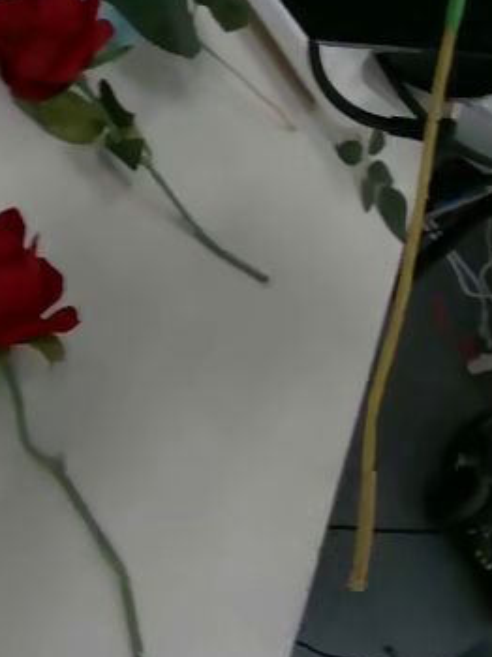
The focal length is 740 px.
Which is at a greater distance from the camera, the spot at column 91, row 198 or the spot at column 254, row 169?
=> spot at column 254, row 169
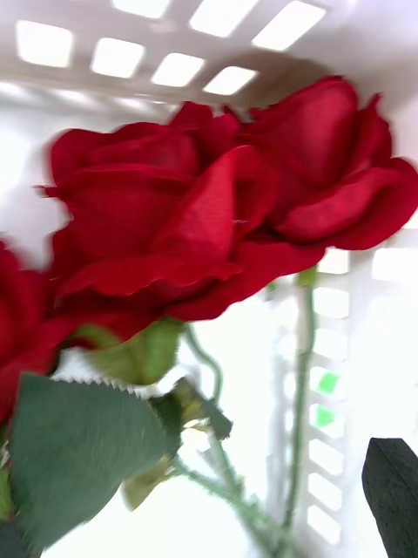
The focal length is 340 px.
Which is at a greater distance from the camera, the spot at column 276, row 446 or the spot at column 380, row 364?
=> spot at column 276, row 446
